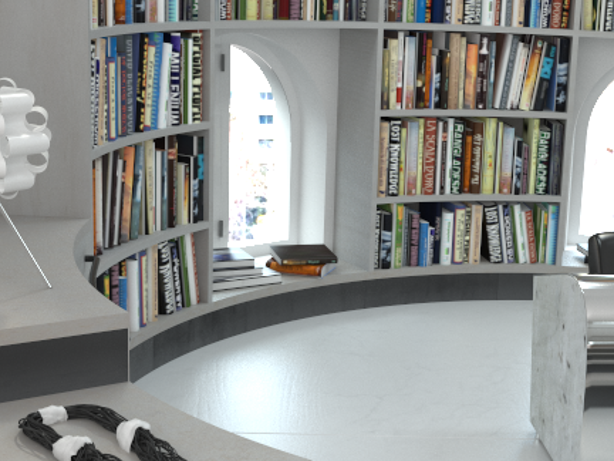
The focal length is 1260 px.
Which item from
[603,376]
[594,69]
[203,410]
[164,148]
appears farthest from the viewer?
[594,69]

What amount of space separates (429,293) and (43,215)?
7.33ft

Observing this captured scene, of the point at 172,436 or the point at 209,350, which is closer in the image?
the point at 172,436

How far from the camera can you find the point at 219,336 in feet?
17.1

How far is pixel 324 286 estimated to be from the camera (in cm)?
560

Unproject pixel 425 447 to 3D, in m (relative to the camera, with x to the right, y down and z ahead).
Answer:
(0.39, 0.71, 4.10)

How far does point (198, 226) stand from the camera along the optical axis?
4.99m

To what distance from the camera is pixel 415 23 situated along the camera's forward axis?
556 centimetres

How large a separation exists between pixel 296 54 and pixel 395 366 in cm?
157

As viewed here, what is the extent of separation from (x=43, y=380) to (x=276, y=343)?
7.35 ft

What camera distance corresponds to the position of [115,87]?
14.3 feet

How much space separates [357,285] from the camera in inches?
224

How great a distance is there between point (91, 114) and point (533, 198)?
247cm

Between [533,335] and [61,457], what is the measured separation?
2036 mm

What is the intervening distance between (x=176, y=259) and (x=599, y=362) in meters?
1.97

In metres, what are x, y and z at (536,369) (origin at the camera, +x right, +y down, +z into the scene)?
(0.77, 0.46, 4.16)

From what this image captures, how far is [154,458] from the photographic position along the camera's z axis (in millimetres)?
2588

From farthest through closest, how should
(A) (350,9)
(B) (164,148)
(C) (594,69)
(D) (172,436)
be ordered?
(C) (594,69) > (A) (350,9) > (B) (164,148) > (D) (172,436)

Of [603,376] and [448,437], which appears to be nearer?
[603,376]

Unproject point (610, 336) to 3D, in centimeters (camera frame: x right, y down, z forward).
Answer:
(87, 30, 354)

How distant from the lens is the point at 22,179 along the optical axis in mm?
3145

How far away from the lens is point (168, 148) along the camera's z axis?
4838 mm

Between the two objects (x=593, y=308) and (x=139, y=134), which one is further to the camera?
(x=139, y=134)
